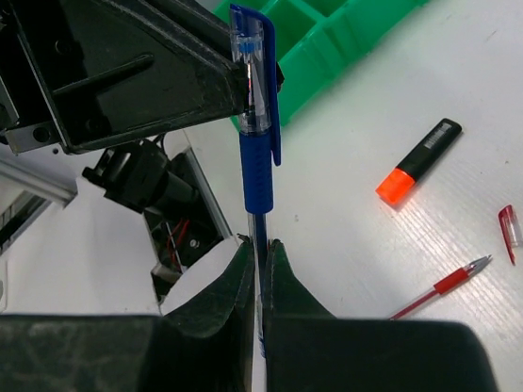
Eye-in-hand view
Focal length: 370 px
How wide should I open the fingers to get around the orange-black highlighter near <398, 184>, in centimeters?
2.6cm.
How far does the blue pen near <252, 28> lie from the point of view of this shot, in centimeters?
10.7cm.
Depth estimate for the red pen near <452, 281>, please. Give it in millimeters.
317mm.
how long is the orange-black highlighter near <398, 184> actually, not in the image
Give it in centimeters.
10.6cm.
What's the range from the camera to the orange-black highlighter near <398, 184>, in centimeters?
37.3cm.
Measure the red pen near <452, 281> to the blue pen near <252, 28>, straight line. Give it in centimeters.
28.9cm.
